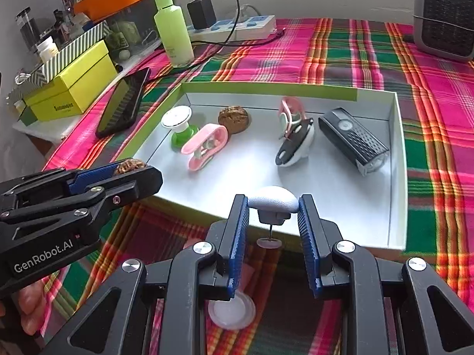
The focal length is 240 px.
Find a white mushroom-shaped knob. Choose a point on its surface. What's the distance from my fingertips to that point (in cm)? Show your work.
Where the fingertips would meet: pixel (272, 208), depth ≈ 12.9 cm
White mushroom-shaped knob: pixel (275, 203), depth ≈ 10.9 cm
Ahead = object depth - fingertip depth = 10.9 - 12.9 = -2.0 cm
Right of the fingertips ≈ 0.1 cm
Down from the fingertips ≈ -0.8 cm
Total distance = sqrt(ahead^2 + right^2 + down^2) = sqrt((-2.0)^2 + 0.1^2 + (-0.8)^2) = 2.2 cm
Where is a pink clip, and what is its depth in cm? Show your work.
Pixel: (213, 136)
Edges: (194, 135), (213, 154)
Size in the image = sqrt((213 - 194)^2 + (154 - 135)^2) = 27 px
Actual size ≈ 2.5 cm
Distance = focal length * actual size / size in the image = 240 * 2.5 / 27 = 22.2 cm
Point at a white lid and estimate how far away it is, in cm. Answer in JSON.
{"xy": [236, 313], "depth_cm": 11.2}
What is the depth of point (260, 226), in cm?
13.1
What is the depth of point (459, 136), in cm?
18.9
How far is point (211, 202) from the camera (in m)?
0.189
